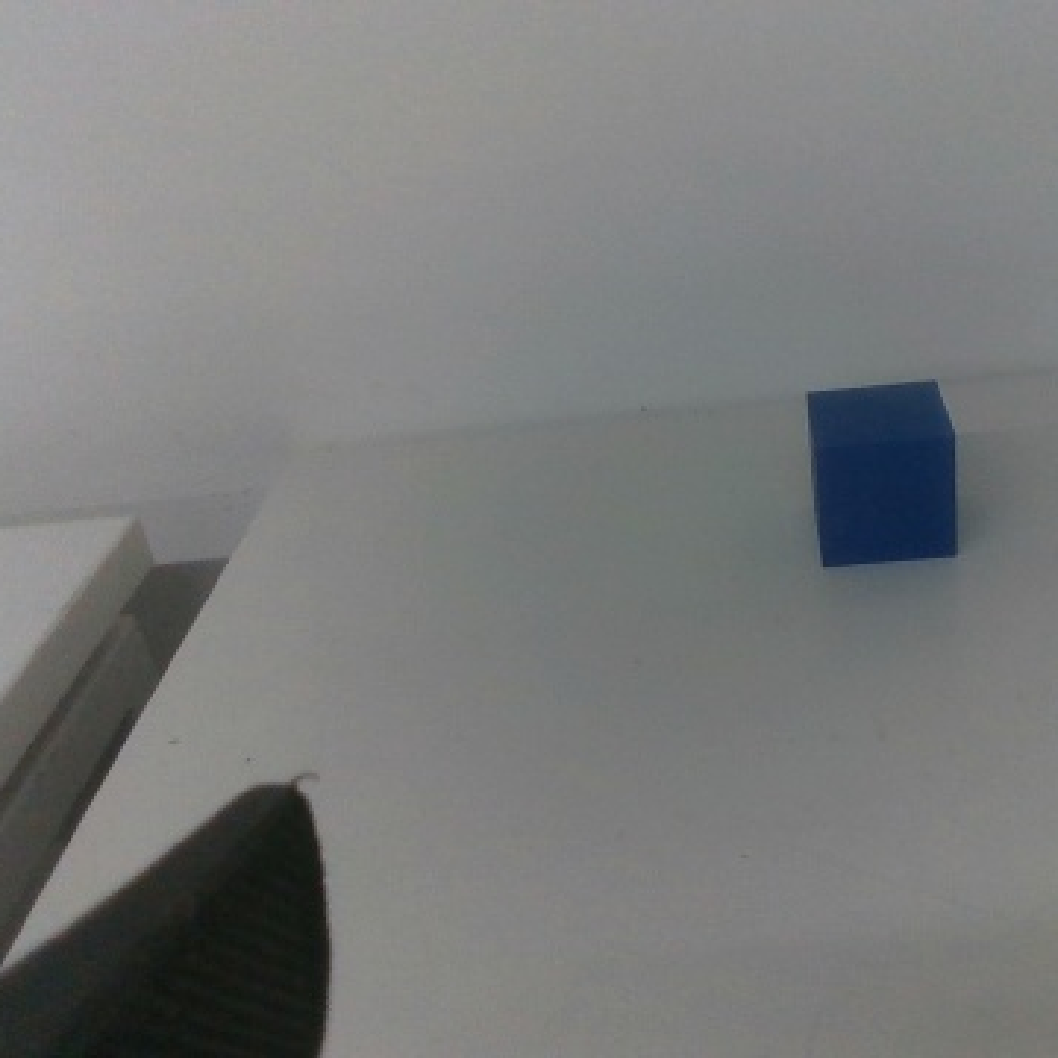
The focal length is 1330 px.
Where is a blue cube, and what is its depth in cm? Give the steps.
Pixel: (883, 424)
Endpoints: (877, 386), (892, 558)
Apparent span = √((892 − 877)² + (558 − 386)²) = 173 px
True span ≈ 6.7 cm
Depth = focal length × true span ÷ apparent span = 1330 × 6.7 ÷ 173 = 51.5 cm
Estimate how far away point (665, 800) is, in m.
0.412
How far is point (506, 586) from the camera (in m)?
0.535
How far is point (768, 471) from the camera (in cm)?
59.4
